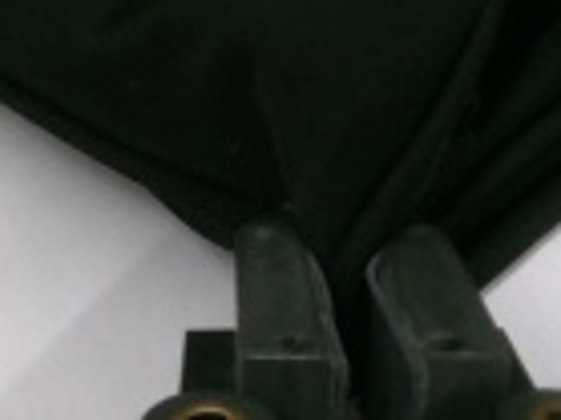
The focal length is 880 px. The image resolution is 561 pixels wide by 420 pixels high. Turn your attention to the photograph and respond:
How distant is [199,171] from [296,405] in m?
0.04

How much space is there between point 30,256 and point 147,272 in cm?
1.6

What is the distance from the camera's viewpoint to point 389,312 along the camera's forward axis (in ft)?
0.27

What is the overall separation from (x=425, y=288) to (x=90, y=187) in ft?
0.18

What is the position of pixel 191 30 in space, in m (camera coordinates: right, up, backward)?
(-0.012, 0.023, -0.114)

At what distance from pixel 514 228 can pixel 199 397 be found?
52 millimetres

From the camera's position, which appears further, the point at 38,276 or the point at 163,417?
the point at 38,276

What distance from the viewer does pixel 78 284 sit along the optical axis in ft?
0.39

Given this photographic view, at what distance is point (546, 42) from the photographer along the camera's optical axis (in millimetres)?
116

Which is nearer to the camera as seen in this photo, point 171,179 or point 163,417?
point 163,417

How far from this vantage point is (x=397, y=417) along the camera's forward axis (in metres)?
0.08

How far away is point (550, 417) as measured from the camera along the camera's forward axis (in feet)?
0.23

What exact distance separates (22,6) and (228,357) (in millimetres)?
62

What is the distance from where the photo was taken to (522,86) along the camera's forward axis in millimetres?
113

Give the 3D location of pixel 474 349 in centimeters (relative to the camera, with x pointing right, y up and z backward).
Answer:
(1.6, -1.2, -7.4)

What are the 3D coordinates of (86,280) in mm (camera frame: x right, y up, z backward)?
(-26, -10, -118)

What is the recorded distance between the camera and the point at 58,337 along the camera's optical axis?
0.373 feet

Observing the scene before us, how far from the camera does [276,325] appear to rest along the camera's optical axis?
0.257ft

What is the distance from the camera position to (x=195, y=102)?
0.11 m
